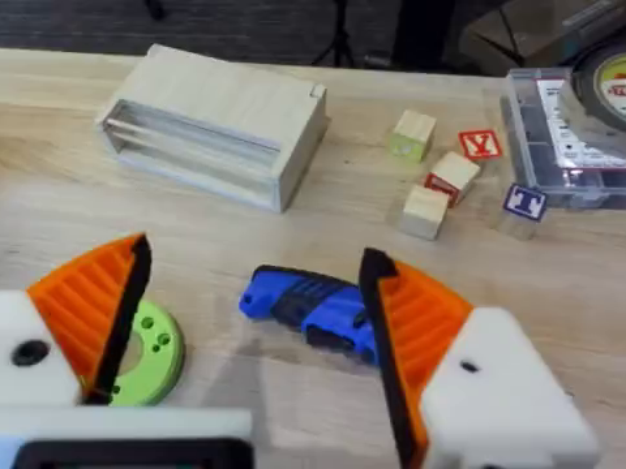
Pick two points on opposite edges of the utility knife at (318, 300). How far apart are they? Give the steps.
Physical size ≈ 5.0 cm
Edges: (305, 339), (327, 275)
Size in the image = √((327 − 305)² + (339 − 275)²) = 68 px
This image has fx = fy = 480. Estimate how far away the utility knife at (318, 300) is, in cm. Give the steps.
Distance = focal length × physical size ÷ size in the image = 480 × 5.0 ÷ 68 = 35.3 cm
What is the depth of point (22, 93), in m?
0.543
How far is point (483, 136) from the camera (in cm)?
40.7
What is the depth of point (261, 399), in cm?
34.9
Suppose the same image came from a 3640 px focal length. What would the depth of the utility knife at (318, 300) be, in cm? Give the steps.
Distance = focal length × physical size ÷ size in the image = 3640 × 5.0 ÷ 68 = 267.6 cm
